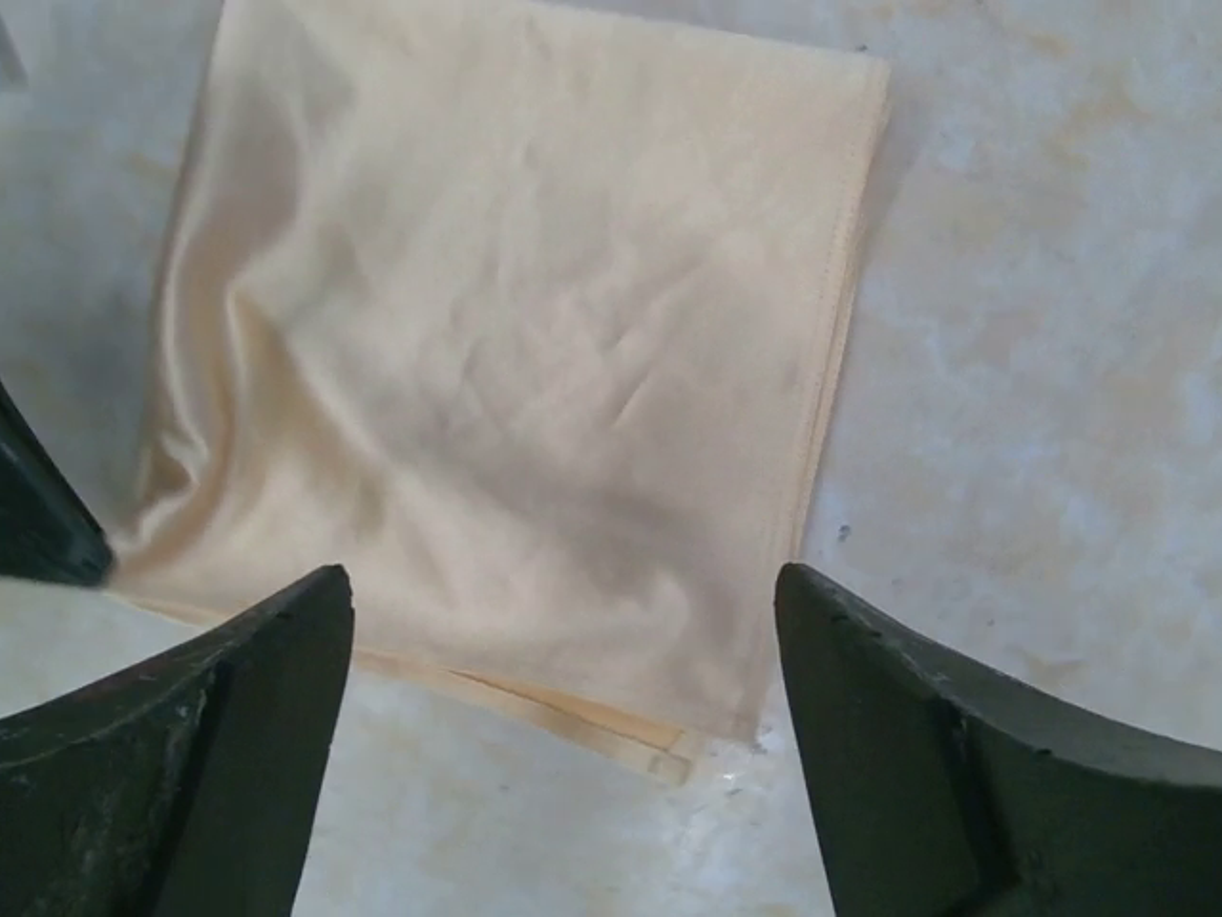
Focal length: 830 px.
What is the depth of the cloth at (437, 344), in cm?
31.5
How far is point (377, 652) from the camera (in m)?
0.30
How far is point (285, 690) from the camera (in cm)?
11.1
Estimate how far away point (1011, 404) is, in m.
0.30
